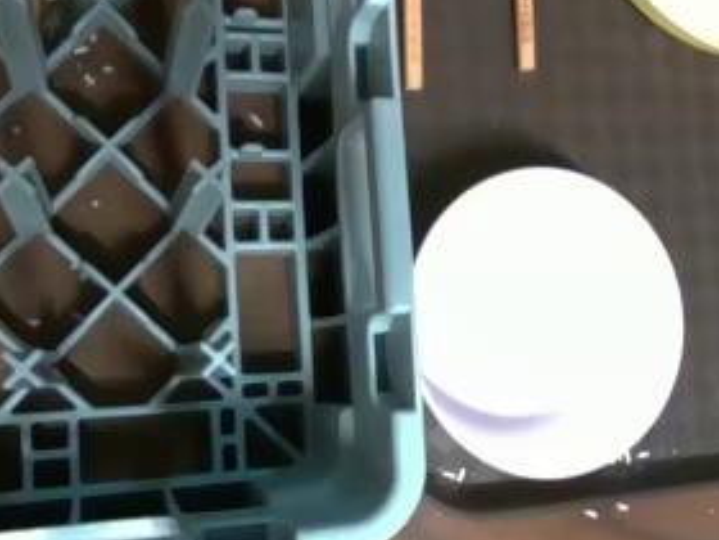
### I want to know how far point (163, 263) is from the camera. (in inches)
12.6

### I want to know how far point (463, 492) is from the camera. (in inches)
13.7

### I want to know how far point (430, 129) is from the camera. (in inches)
14.4

### I want to know how far point (389, 158) is from the camera. (in inches)
10.0

### I want to know how far point (597, 338) is from the camera. (in inches)
14.0

### I want to know how far point (419, 451) is from the camera. (in inches)
9.7

### What's the camera depth reading for point (42, 111)? (in inches)
12.4

